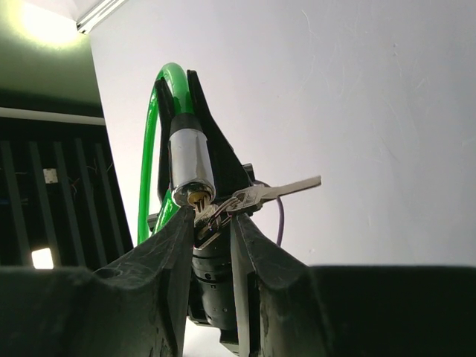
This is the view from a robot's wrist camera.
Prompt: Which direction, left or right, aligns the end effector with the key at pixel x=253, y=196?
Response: Right

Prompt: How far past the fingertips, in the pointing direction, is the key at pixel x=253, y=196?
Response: Around 1.7 inches

